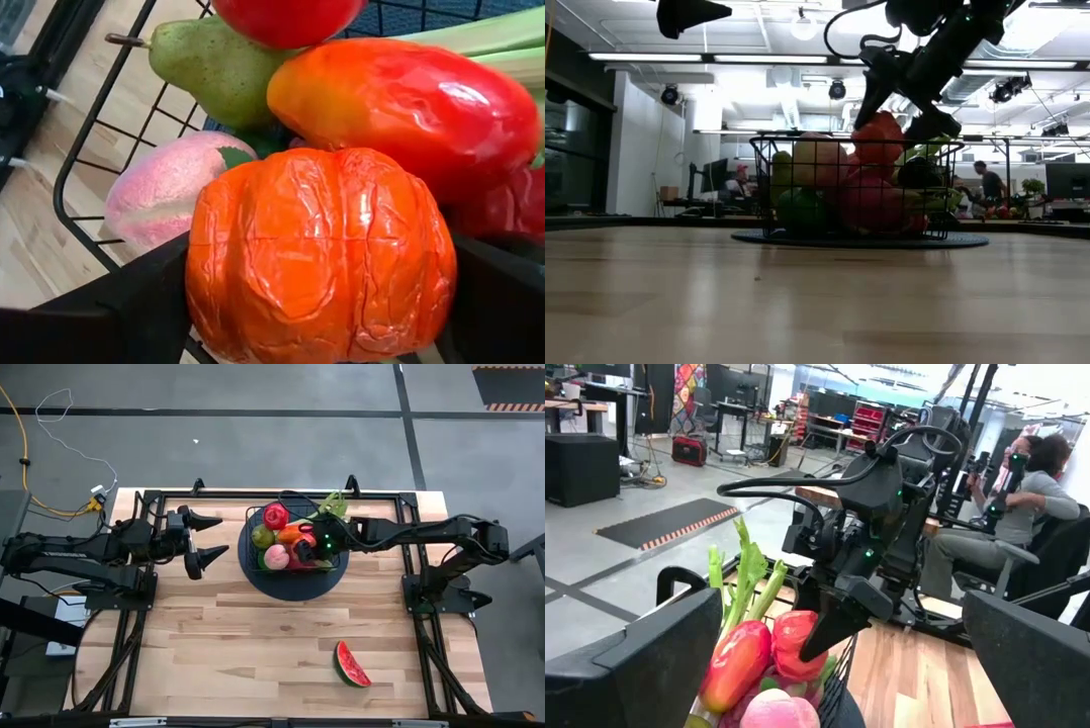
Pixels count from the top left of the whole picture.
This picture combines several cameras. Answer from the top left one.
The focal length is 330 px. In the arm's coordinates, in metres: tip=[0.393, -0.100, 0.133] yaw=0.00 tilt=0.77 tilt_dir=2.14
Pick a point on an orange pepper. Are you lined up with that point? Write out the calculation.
Orange pepper: pixel (319, 252)
Going straight down, the gripper lands at: (321, 237)
Offset right in the picture ≈ 0.013 m
Offset up in the picture ≈ -0.007 m
Picture right, in the arm's axes = (cos(yaw), sin(yaw)) = (cos(0.00), sin(0.00)) = (1.000, 0.000)
Picture up, in the arm's axes = (-sin(yaw), cos(yaw)) = (0.000, 1.000)
Move = offset right × picture right + offset up × picture up = 0.013 × (1.000, 0.000) + (-0.007) × (0.000, 1.000) = (0.013, -0.007) m
New position = tip + move = (0.393, -0.100) + (0.013, -0.007) = (0.406, -0.107) m
Length of the move = √(0.013² + (-0.007)²) = 0.015 m
Lined up (within 0.02 m)? 0.015 < 0.02, so yes
